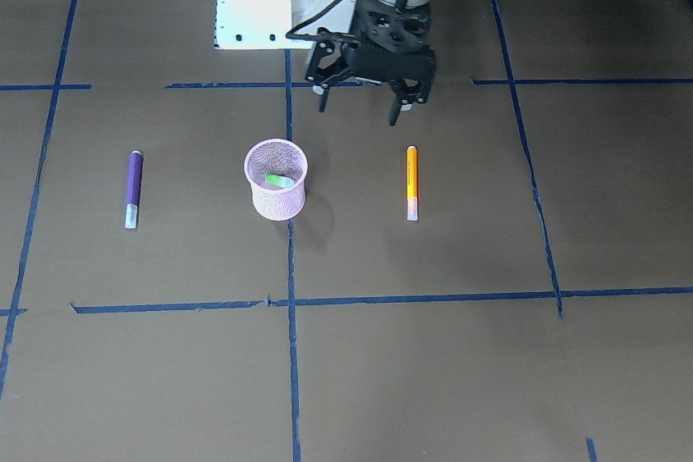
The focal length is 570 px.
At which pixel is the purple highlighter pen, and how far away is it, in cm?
(135, 184), 89.2 cm
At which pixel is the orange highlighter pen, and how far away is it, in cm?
(411, 155), 93.5 cm
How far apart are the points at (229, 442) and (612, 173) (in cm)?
74.3
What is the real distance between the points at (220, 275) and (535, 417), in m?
0.49
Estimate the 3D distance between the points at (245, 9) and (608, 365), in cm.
85.4
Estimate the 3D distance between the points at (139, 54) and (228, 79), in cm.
16.9
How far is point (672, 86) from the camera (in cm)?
102.8
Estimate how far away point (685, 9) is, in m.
1.12
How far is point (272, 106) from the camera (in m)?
0.97
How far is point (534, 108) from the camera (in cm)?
100.6
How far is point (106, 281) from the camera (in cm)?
83.7
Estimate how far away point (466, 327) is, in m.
0.83
